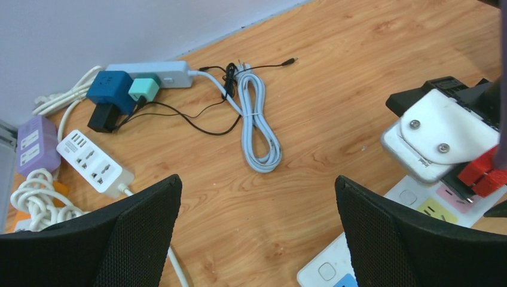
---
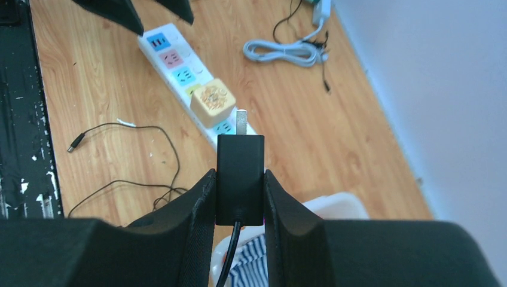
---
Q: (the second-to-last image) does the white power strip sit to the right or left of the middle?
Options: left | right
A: left
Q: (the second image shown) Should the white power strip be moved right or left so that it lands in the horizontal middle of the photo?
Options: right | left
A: right
